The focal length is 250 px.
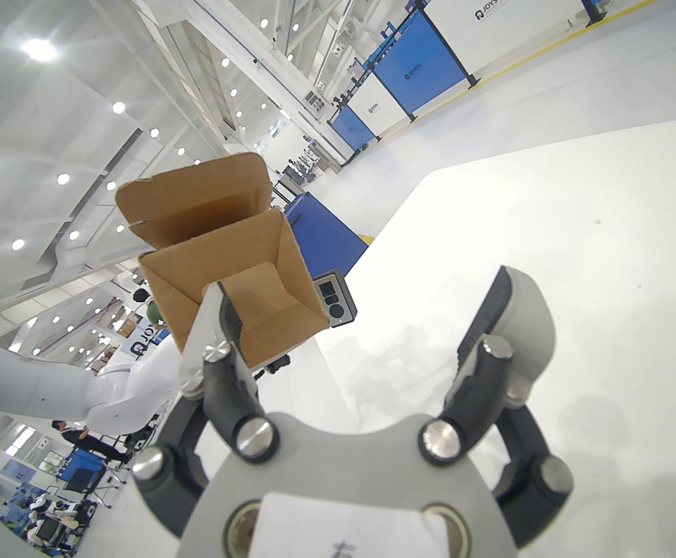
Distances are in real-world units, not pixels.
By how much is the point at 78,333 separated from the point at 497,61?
30.122ft

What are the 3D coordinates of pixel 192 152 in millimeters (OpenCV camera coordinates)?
(-3920, -2890, 6191)

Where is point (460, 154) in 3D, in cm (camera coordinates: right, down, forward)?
(104.9, -103.1, 231.9)

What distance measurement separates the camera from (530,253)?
13.74 inches

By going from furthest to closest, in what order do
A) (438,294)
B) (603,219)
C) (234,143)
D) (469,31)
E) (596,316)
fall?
(234,143), (469,31), (438,294), (603,219), (596,316)

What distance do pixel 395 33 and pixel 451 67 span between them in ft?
3.076

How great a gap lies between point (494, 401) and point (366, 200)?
370.6 cm

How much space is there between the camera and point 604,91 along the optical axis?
4.591 ft

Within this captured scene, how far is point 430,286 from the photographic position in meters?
0.454

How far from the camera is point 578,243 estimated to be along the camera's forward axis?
0.307m

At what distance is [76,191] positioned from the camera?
4.176m

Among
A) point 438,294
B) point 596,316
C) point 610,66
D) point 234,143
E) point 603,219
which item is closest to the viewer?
point 596,316

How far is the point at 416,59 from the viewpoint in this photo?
11.696ft

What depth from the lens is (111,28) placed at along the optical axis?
2.864 metres

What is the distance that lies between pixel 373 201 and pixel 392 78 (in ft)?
7.916

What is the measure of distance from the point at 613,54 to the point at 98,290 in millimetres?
8638

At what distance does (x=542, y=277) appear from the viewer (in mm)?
316

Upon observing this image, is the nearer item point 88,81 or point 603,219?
point 603,219

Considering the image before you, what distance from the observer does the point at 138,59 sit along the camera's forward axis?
3.545 m

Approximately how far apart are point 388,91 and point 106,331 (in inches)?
310.20

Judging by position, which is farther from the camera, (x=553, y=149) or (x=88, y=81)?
(x=88, y=81)

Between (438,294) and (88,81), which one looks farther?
(88,81)

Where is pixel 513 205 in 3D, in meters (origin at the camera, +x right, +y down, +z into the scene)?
(0.285, -0.103, 0.431)
